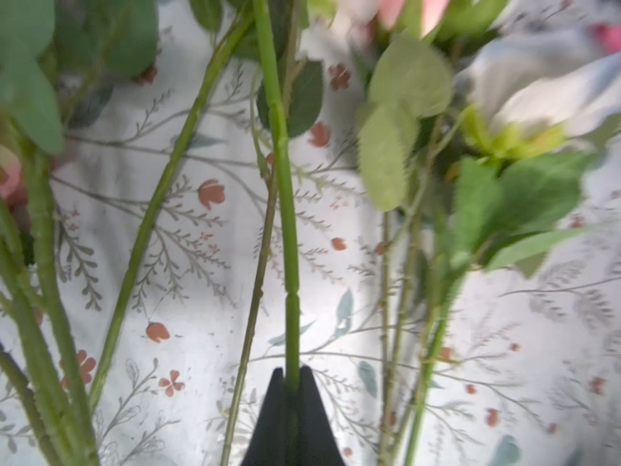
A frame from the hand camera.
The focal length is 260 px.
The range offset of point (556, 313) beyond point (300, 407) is 13.3 centimeters.
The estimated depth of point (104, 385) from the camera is 12.3 centimeters.
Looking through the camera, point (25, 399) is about 11.3 centimeters away.
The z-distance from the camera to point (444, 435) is 17.4 centimeters.
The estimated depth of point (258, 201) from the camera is 15.1 centimeters.
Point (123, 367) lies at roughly 12.6 centimeters from the camera.
